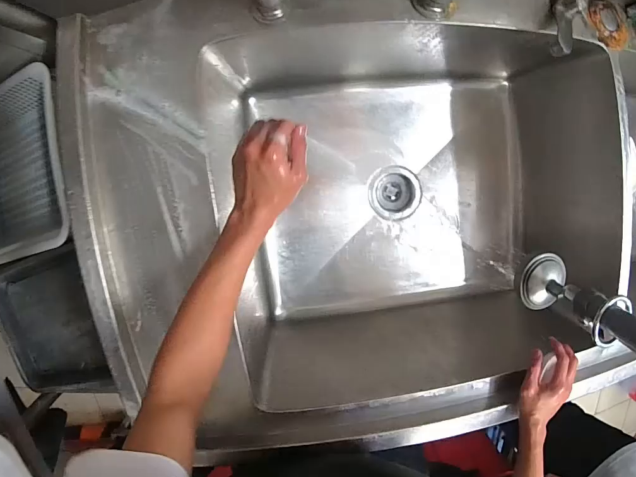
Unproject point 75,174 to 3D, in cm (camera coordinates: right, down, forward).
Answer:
(-30.8, -8.6, 41.8)

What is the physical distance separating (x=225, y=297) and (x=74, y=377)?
1.953 feet

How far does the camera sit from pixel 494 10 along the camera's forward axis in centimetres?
42.2

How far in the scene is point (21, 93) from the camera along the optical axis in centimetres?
50.2

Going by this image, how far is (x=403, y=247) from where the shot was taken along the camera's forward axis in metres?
0.867

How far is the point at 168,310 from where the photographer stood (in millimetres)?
485

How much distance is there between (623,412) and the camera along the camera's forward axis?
1581 millimetres

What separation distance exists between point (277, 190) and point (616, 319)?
0.370 metres

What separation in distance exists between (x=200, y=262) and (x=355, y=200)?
1.490 feet

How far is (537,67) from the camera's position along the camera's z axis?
71.1 centimetres

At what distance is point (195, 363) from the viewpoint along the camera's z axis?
361 mm

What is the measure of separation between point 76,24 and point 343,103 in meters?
0.563

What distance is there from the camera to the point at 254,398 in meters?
0.520

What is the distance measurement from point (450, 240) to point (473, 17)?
1.740 ft

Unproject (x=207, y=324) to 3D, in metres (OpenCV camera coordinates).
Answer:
(-0.115, 0.088, 0.383)

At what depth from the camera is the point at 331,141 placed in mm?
827

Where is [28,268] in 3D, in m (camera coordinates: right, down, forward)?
(-0.611, 0.052, 0.646)
